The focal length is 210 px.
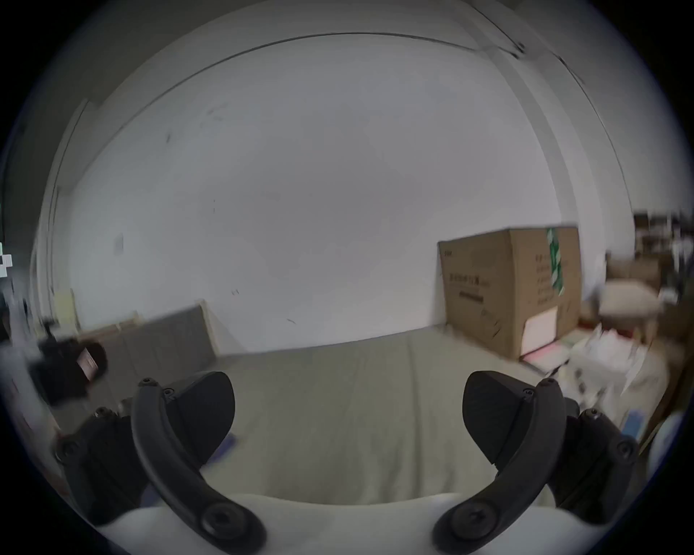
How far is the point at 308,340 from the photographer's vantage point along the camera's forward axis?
1180 millimetres

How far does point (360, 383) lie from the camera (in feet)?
2.275

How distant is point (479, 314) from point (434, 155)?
0.976 m

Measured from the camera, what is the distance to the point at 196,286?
117.5 cm

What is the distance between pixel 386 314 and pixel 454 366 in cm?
53.7

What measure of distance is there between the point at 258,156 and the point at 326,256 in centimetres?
80.4

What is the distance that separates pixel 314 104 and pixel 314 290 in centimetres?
124.0

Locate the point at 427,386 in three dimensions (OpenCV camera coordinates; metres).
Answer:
(0.269, 0.363, 0.589)

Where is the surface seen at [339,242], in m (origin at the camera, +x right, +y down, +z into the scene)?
(-0.043, -0.195, 1.136)

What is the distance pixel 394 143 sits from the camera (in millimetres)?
1070

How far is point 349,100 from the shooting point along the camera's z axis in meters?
1.040

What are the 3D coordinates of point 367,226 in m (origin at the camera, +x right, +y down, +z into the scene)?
(0.113, -0.287, 1.125)

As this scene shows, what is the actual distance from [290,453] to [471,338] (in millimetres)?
909

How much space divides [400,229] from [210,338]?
1356 mm

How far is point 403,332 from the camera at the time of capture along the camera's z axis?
113.5cm

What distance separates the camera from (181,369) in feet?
2.521

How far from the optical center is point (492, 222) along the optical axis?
109.8 centimetres

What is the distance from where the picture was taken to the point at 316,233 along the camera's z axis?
1134 millimetres
